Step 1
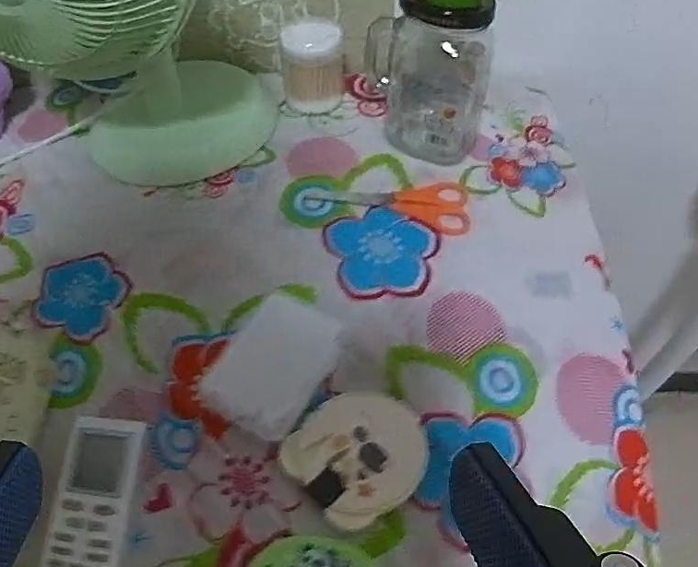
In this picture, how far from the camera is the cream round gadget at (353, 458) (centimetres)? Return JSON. {"estimate_cm": 30.5}
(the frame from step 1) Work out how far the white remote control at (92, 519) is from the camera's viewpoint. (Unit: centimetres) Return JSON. {"estimate_cm": 26.3}
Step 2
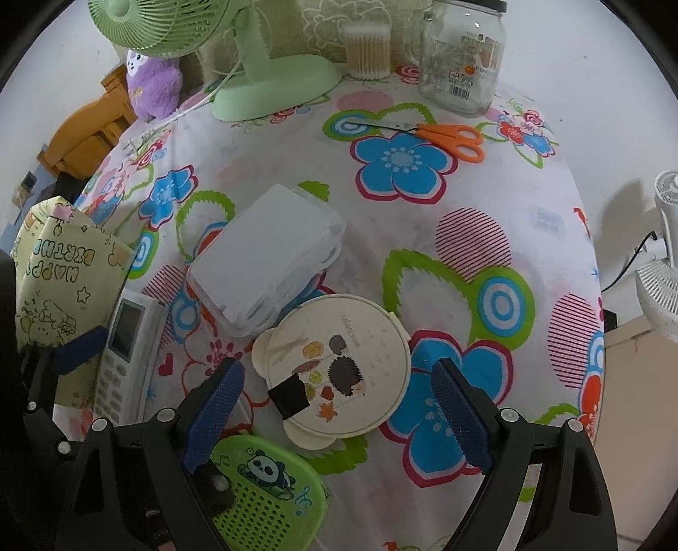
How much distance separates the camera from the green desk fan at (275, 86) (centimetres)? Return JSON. {"estimate_cm": 22.8}
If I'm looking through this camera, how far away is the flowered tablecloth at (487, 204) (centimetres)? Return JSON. {"estimate_cm": 15.8}
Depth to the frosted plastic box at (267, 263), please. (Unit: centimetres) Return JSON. {"estimate_cm": 12.8}
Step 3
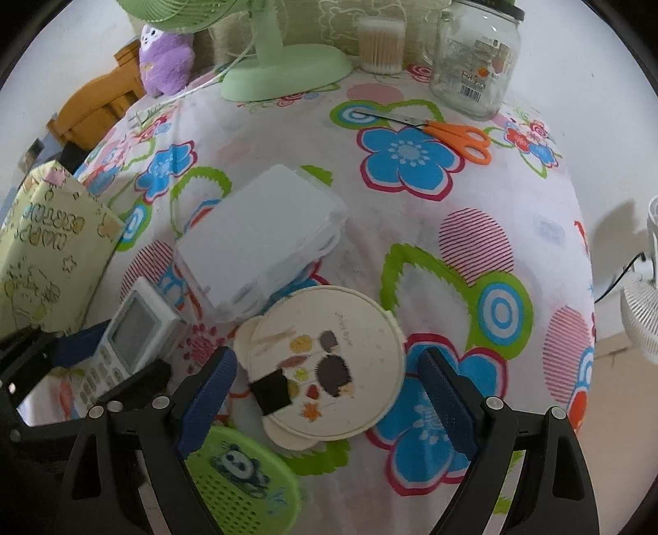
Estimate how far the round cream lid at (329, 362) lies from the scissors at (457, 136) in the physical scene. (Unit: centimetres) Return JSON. {"estimate_cm": 20.8}
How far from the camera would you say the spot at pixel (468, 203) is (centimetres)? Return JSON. {"estimate_cm": 14.6}
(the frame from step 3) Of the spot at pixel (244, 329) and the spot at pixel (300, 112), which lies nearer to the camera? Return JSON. {"estimate": "spot at pixel (244, 329)"}
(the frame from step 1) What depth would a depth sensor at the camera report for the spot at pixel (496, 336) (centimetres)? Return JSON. {"estimate_cm": 36.8}
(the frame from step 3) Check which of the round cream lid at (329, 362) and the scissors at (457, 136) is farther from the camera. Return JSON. {"estimate": "scissors"}
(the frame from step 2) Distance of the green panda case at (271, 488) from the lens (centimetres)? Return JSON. {"estimate_cm": 10.4}
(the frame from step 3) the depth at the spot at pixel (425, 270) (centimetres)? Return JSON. {"estimate_cm": 13.1}
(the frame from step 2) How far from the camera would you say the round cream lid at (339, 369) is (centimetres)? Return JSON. {"estimate_cm": 12.3}
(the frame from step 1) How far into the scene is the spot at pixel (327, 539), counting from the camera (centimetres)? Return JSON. {"estimate_cm": 27.8}
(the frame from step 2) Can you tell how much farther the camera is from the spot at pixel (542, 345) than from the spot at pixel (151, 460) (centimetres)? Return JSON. {"estimate_cm": 7.3}
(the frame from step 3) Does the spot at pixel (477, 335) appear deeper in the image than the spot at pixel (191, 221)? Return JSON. {"estimate": false}
